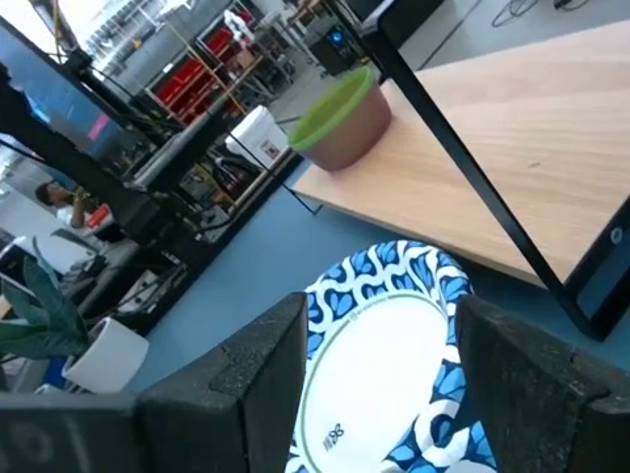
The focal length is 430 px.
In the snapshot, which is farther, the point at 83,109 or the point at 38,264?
the point at 83,109

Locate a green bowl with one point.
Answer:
(337,107)

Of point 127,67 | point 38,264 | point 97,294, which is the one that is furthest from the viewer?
point 127,67

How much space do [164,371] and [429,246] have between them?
0.444 meters

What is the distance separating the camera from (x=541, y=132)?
267 mm

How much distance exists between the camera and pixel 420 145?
0.380m

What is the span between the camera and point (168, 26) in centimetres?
415.4

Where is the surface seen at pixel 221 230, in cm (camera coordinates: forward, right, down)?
(77.9, -16.8, -1.1)

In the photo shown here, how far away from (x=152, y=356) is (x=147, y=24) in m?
4.351

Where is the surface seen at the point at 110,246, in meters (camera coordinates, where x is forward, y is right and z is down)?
(1.260, -0.589, 0.029)

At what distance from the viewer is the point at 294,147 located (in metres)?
0.479

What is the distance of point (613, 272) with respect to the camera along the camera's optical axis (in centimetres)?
21.1

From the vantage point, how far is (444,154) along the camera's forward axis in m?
0.340

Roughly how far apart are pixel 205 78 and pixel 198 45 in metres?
0.308

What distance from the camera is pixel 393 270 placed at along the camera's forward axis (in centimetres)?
30.1

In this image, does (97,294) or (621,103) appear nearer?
(621,103)

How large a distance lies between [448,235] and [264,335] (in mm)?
212

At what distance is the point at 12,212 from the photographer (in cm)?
375.9

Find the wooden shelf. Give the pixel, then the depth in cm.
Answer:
(576,118), 25.1 cm
